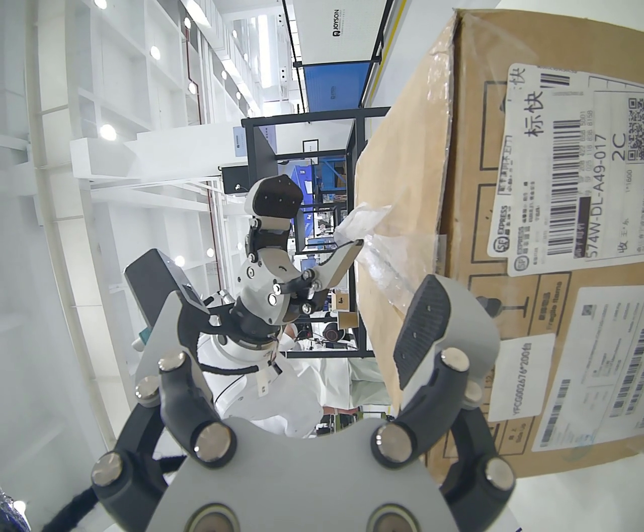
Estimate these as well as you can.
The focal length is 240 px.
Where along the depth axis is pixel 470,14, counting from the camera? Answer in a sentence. From the viewpoint of this photo, pixel 470,14 is 84 mm away.
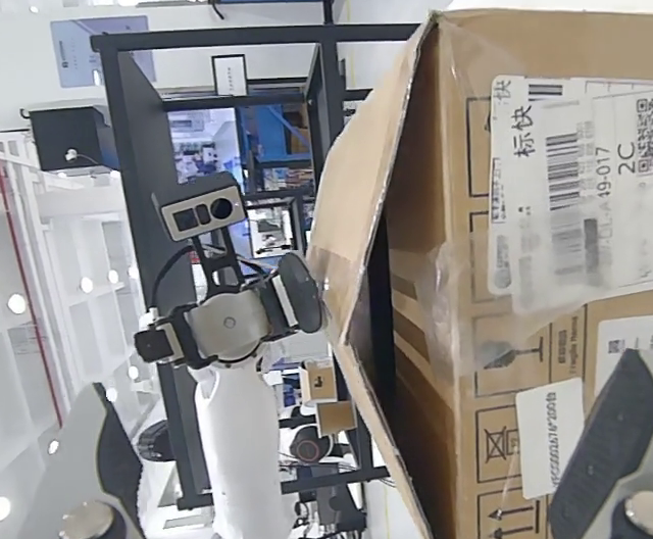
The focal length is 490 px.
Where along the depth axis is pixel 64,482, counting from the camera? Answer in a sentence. From the viewpoint of this photo, pixel 64,482 is 88 mm away.
